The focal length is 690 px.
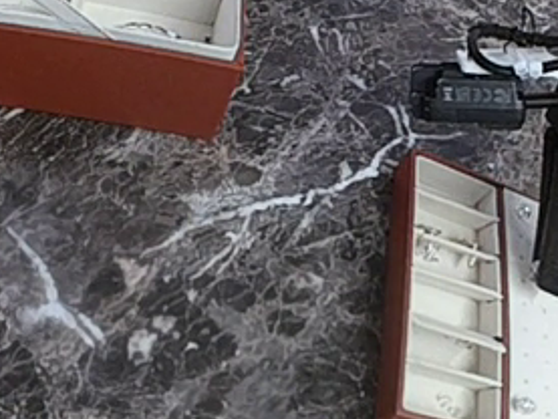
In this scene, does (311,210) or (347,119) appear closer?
(311,210)

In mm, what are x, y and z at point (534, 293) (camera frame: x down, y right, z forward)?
(42, 139, 357)

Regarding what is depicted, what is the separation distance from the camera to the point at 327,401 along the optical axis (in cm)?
30.8

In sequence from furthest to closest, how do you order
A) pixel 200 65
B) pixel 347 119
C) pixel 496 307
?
pixel 347 119
pixel 496 307
pixel 200 65

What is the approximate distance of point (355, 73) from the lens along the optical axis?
1.428 ft

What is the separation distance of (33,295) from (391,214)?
19.3 cm

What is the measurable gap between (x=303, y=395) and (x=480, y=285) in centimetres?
11.1

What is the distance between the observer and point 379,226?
37.4 centimetres

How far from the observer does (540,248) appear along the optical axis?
13.16 inches

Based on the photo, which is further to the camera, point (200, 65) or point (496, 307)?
point (496, 307)

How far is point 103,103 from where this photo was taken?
33.9 cm

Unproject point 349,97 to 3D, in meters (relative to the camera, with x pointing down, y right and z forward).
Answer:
(-0.069, 0.043, 0.421)

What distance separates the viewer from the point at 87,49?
30.9cm

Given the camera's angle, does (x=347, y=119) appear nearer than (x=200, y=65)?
No

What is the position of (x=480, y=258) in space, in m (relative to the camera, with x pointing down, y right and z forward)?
(0.025, 0.108, 0.359)

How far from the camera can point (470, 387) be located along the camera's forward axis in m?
0.316

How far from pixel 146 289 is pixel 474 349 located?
161mm

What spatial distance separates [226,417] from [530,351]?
161mm

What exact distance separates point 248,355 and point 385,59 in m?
0.237

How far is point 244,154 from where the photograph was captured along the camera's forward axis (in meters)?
0.370

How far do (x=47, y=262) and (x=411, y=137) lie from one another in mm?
231

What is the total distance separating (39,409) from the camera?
0.264 metres

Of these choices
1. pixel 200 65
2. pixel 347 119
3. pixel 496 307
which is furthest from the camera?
pixel 347 119
